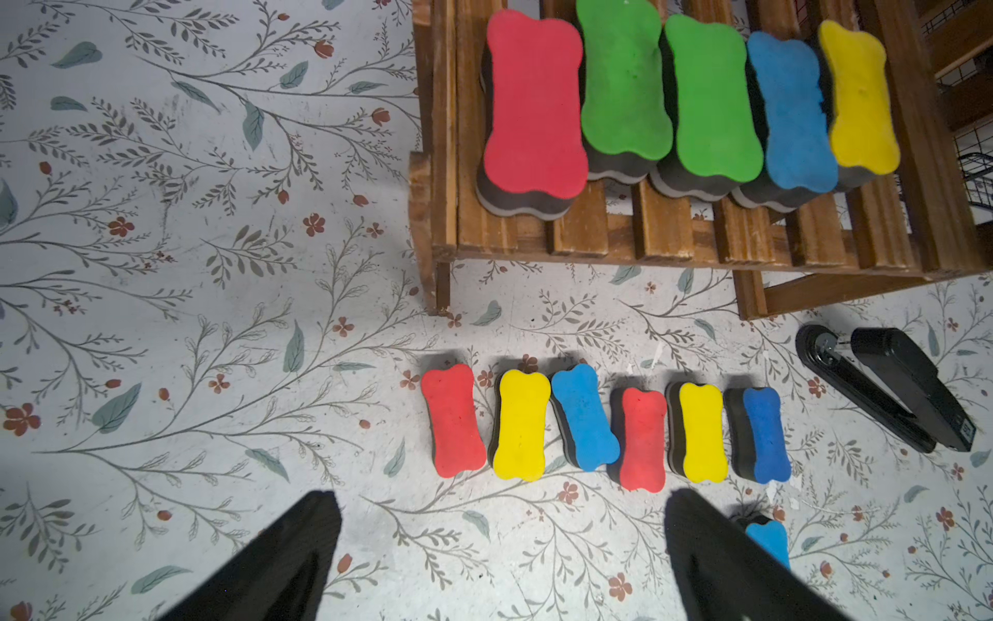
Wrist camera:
The camera is separated from the blue eraser at x=574, y=384 by 26.5 centimetres.
The true width of the yellow eraser at x=525, y=389 is 3.4 centimetres.
The blue eraser at x=574, y=384 has a width of 3.5 centimetres.
